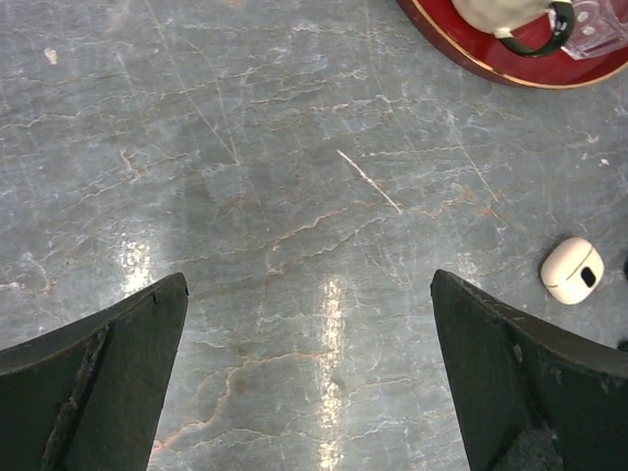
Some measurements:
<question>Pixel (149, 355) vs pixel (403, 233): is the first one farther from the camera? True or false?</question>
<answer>false</answer>
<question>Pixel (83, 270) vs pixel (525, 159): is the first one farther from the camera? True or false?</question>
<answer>false</answer>
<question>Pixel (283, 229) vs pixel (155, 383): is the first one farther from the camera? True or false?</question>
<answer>true</answer>
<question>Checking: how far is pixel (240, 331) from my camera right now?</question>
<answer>0.301 m</answer>
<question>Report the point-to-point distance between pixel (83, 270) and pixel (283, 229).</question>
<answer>0.134 m</answer>
